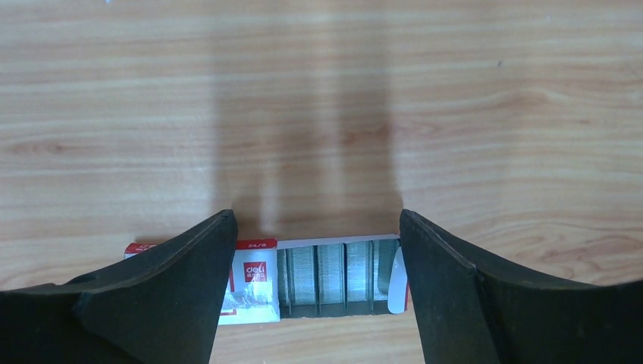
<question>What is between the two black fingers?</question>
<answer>It is a small red-and-white box with grey strips showing inside.</answer>
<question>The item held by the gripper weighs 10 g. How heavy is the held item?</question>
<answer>10 g</answer>
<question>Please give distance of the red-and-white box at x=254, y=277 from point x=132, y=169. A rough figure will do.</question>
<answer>7 cm</answer>
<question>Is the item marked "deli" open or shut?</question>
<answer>It is partly open, with its contents showing.</answer>
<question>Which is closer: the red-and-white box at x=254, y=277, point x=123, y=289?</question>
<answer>Point x=123, y=289</answer>
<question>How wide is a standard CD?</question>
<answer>About 12 cm</answer>
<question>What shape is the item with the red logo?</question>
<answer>It is rectangular.</answer>
